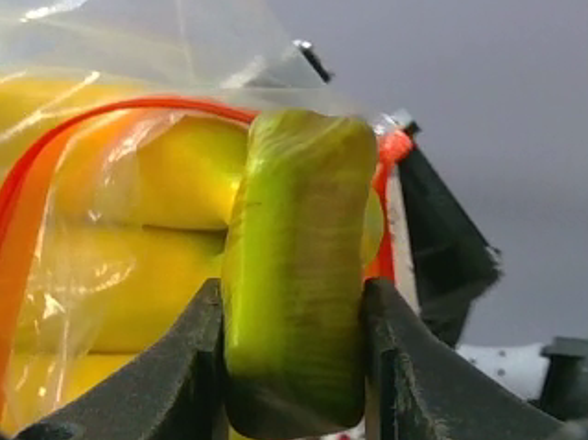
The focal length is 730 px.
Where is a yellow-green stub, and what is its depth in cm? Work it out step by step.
Position in the image: (294, 267)
Edges: (287, 436), (304, 110)
Size in pixels = √((304 - 287)² + (436 - 110)²) = 326 px
Actual size ≈ 5.3 cm
Distance from the camera = focal length × actual size / size in pixels = 730 × 5.3 / 326 = 11.9 cm
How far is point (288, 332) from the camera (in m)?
0.111
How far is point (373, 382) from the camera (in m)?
0.105
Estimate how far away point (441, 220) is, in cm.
32.6
